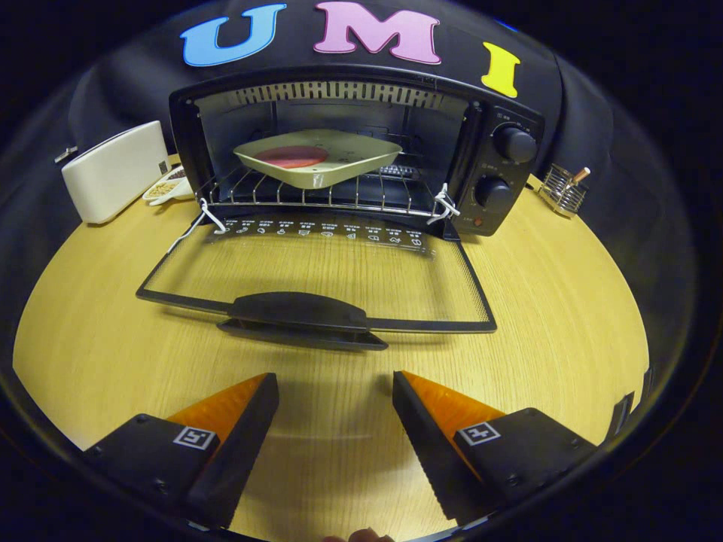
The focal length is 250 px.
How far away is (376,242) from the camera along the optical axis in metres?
0.252

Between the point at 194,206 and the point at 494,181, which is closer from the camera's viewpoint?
the point at 494,181

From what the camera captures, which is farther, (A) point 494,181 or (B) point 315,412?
(A) point 494,181

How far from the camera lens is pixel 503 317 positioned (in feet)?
0.663

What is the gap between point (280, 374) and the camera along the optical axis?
0.153m

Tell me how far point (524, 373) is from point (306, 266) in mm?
228

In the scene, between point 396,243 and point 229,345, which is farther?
point 396,243

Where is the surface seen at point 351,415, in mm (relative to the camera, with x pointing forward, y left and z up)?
(136, 4, -109)

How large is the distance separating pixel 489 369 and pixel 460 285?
0.096 meters

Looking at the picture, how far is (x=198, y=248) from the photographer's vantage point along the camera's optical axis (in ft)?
0.746

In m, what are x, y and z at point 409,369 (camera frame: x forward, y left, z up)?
(0.164, -0.037, -0.081)

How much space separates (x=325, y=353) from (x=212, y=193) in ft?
0.707

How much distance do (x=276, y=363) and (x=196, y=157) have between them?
0.754ft

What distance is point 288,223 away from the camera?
0.257 m

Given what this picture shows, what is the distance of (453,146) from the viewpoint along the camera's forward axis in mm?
180

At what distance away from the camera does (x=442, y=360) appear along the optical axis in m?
0.171

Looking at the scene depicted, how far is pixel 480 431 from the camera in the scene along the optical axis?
63 mm

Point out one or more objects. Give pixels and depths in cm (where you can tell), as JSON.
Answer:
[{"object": "wooden table", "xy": [559, 301]}, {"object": "toaster oven", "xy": [355, 150]}, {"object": "wire rack", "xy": [317, 196]}, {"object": "door handle", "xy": [298, 312], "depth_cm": 13.6}, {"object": "small dish", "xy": [168, 189], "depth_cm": 28.7}, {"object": "wire holder", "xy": [562, 190]}]
